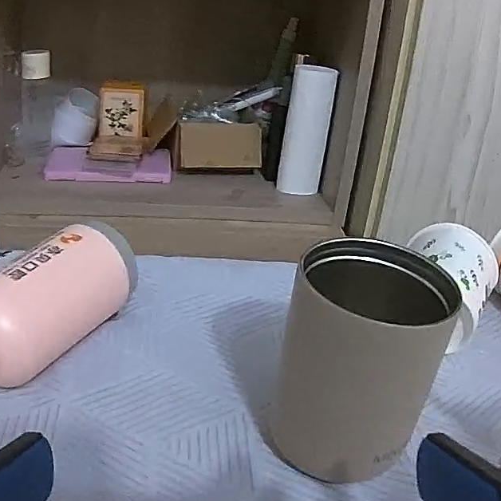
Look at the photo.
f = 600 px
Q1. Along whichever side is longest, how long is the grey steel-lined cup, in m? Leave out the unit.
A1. 0.119

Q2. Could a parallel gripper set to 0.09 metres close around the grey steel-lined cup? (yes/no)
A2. Yes.

